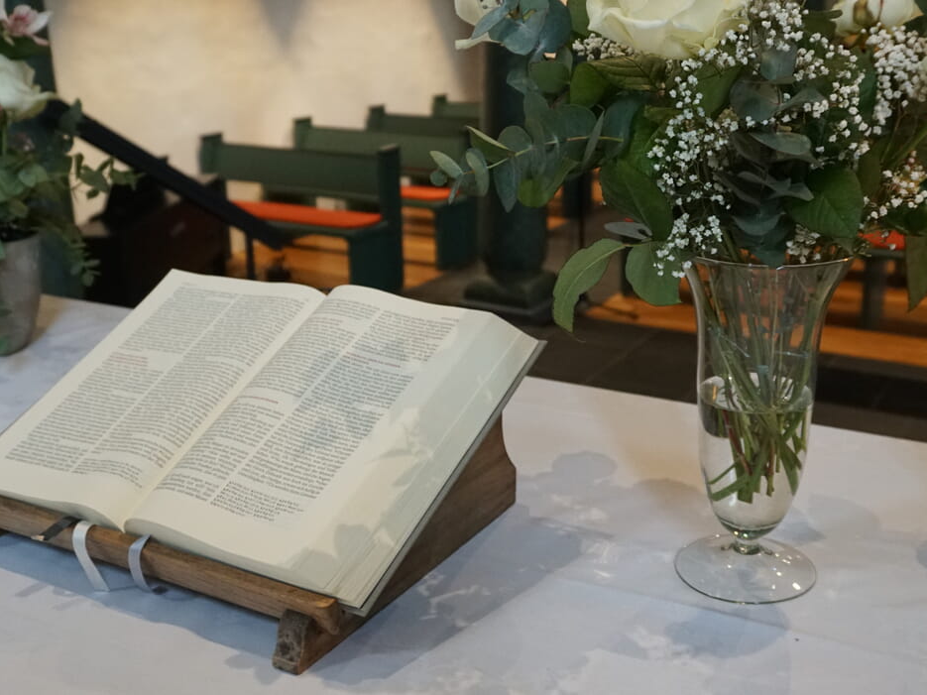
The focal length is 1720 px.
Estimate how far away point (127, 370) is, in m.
1.359
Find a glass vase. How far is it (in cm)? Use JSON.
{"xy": [753, 419], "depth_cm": 116.8}
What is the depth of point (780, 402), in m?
1.168
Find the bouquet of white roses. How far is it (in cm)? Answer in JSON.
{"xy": [750, 98], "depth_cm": 102.8}
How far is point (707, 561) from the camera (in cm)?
125.5
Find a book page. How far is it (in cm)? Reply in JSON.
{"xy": [330, 436], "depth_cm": 121.5}
